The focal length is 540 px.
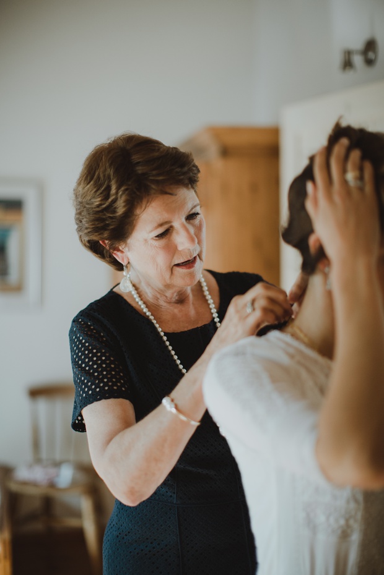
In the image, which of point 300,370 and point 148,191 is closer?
point 300,370

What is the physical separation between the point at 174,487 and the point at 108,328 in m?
0.36

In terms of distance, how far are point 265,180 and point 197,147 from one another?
43cm

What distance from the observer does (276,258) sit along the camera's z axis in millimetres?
3068

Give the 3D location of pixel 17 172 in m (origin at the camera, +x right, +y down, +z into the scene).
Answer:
(-1.23, -0.81, 3.77)

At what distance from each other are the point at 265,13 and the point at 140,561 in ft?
12.6

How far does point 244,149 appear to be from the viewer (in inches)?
117

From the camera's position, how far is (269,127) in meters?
3.00

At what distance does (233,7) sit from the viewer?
3.96 meters

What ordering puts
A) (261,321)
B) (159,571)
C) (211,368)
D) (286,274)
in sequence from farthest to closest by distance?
(286,274)
(159,571)
(261,321)
(211,368)

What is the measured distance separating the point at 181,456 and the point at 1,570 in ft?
4.96

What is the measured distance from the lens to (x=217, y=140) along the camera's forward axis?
2.83 meters

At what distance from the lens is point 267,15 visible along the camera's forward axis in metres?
3.87

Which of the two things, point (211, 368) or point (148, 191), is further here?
point (148, 191)

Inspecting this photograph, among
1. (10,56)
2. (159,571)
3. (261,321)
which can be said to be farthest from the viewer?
(10,56)

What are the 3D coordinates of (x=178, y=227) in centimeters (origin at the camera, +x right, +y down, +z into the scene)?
(-3, -13, 115)

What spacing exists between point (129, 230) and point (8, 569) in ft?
6.20

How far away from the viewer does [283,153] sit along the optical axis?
2896mm

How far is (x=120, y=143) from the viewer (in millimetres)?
1163

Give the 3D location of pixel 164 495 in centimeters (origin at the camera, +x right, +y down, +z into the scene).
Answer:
(-6, 44, 114)

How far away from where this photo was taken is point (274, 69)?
3.83 m

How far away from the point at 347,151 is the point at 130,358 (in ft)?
2.13

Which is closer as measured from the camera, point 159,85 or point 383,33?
point 383,33
